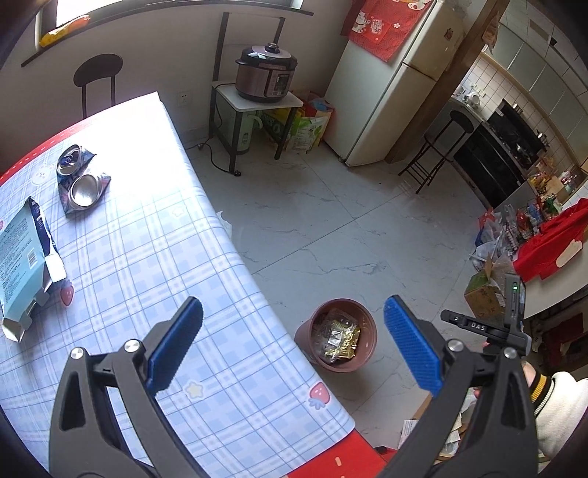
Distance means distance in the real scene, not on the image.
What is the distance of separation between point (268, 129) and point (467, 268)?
73.62 inches

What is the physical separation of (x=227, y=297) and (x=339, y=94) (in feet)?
5.03

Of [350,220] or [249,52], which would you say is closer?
[249,52]

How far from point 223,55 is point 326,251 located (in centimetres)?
121.5

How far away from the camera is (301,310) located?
3.142 feet

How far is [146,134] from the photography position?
0.918 ft

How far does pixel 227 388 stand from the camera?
0.529ft

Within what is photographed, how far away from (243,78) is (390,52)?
2.665 feet

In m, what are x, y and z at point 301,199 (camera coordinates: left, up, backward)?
(-0.042, 0.205, -1.274)

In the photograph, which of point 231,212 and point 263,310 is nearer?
point 263,310

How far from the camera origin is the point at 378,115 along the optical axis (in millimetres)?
1146

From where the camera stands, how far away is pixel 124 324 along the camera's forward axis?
0.16 metres

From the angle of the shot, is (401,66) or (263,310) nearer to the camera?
(263,310)

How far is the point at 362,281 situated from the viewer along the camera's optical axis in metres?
1.11

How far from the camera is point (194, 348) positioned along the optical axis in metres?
0.17

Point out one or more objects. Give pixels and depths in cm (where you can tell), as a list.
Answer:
- table (154, 228): 21.5 cm
- flattened pale-blue cardboard carton (22, 265)
- crushed metal can (79, 180)

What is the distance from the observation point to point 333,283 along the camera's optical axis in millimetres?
1065

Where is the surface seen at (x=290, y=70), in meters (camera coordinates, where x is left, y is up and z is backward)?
(0.017, 0.756, -0.829)
